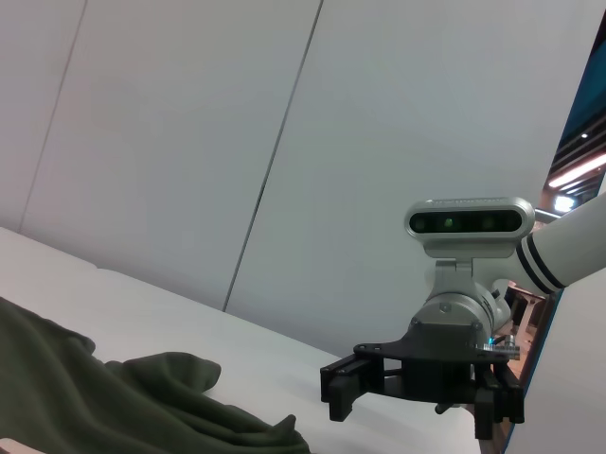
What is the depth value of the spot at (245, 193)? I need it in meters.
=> About 0.901 m from the camera.
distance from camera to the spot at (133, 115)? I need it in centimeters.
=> Its depth is about 93.8 cm.
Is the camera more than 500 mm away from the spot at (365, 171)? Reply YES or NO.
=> YES.
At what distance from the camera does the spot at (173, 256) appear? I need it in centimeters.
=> The camera is 92.7 cm from the spot at (173, 256).
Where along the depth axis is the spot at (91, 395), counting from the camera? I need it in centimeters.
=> Approximately 44.0 cm.
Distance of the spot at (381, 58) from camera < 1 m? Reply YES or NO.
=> YES.
